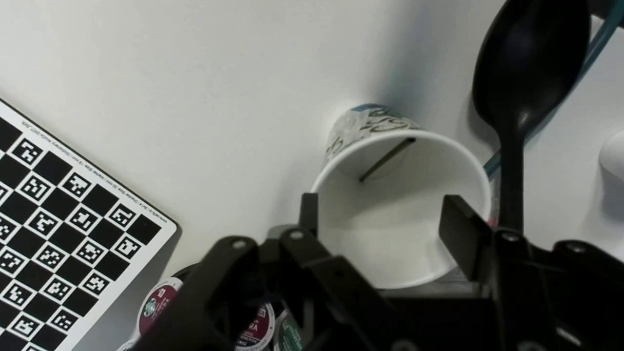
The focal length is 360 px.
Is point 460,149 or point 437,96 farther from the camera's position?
point 437,96

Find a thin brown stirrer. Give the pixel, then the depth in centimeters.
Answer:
(385, 159), 27.3 centimeters

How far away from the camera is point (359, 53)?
248 millimetres

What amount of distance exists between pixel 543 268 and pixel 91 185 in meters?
0.300

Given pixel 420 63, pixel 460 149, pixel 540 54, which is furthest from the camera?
pixel 420 63

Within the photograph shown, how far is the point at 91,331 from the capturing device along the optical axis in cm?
35.5

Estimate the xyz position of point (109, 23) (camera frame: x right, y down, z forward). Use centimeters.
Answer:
(-13.8, -10.3, 24.0)

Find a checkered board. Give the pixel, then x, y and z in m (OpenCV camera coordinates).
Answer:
[73, 234], at (-0.192, 0.046, 0.285)

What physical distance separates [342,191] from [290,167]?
0.166 feet

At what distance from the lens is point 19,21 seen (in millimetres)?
239

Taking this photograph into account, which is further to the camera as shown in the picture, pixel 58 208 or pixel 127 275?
pixel 127 275

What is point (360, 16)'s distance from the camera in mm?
238

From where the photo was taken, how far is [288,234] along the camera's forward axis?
0.404 ft

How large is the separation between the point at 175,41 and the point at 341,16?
4.48 inches

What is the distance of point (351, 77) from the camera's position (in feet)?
0.837

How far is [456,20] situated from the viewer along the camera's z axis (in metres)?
0.239

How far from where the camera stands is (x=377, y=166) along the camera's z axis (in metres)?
0.276

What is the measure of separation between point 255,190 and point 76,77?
0.151 metres

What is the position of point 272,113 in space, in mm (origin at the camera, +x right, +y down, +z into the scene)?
(-31, -47, 266)
